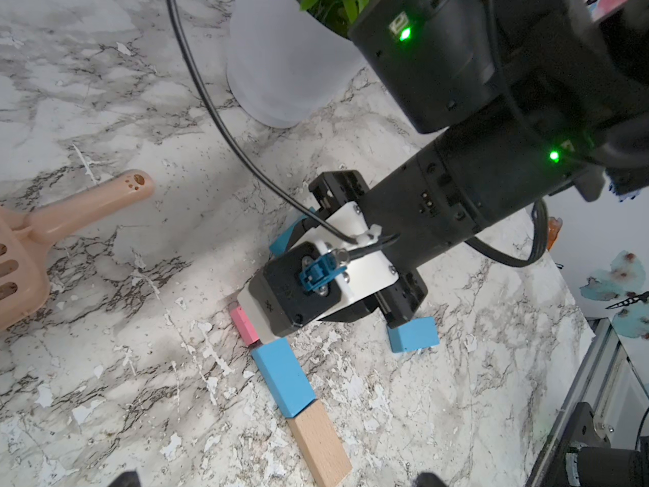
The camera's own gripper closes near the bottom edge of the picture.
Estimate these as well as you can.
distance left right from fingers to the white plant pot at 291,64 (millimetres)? 14mm right.
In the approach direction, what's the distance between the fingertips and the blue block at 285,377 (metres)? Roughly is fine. Roughly 0.15m.
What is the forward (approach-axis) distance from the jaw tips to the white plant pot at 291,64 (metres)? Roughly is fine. Roughly 0.26m.
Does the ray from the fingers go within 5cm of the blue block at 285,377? No.
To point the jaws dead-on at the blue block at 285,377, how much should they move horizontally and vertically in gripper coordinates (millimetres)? 9mm right and 91mm down.
